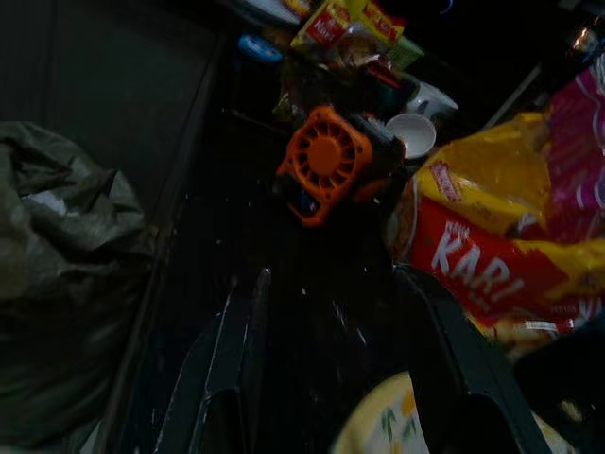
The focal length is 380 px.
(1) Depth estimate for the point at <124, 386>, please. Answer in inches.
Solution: 6.1 inches
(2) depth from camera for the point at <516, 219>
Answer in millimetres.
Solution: 262 millimetres
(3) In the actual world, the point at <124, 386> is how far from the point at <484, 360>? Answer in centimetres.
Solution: 14.1 centimetres
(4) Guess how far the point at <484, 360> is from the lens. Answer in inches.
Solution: 2.9 inches
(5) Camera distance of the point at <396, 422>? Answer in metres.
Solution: 0.173 metres
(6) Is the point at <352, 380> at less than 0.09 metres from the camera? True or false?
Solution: false
